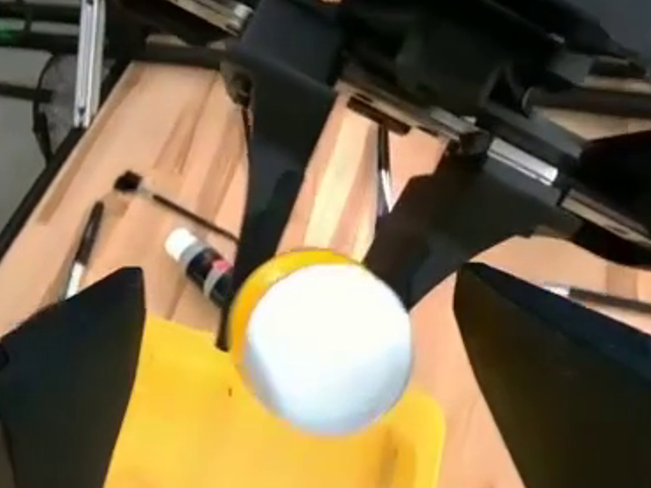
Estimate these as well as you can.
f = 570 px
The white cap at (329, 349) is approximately 2.6 cm in width.
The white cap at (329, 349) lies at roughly 8.8 cm from the camera.
